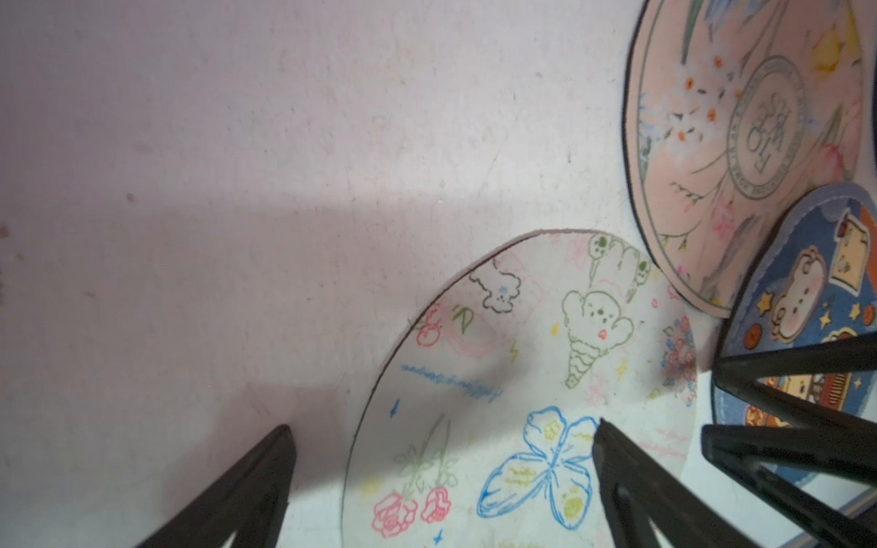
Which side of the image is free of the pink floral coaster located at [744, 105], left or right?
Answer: left
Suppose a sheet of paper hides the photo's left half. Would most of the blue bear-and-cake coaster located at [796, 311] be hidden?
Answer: no
